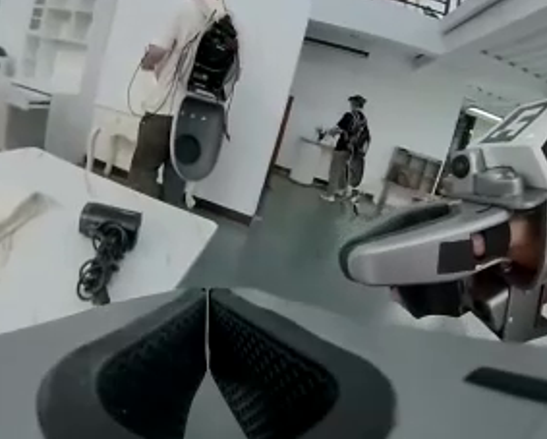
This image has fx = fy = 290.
the point at (275,136) to the hair dryer at (107,229) dist (m) = 2.22
the point at (397,275) to the point at (49,250) dist (m) = 0.54
the point at (64,99) to the point at (453,20) dist (m) = 4.47
the point at (254,124) to the point at (410,304) dist (m) = 2.47
the hair dryer at (107,229) depth (m) = 0.49
the point at (275,136) observed depth (m) = 2.55
